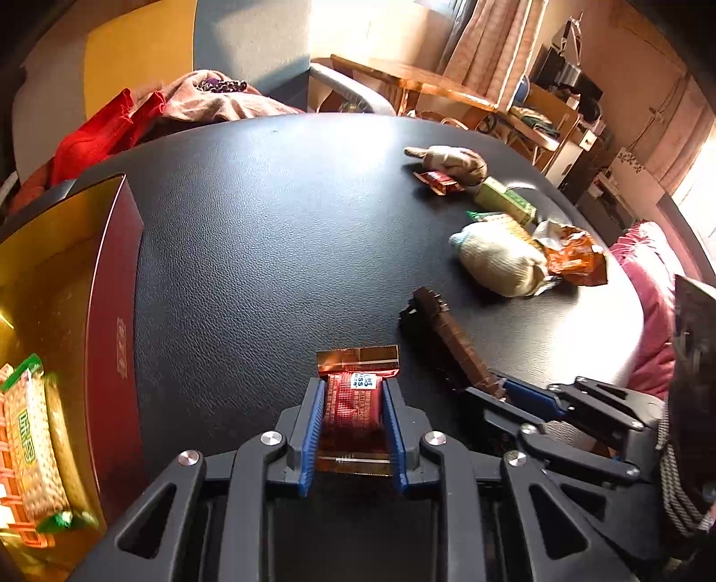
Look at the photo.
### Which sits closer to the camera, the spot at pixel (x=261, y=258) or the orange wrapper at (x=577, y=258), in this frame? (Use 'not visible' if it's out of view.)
spot at pixel (x=261, y=258)

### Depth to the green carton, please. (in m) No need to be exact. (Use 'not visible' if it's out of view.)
0.26

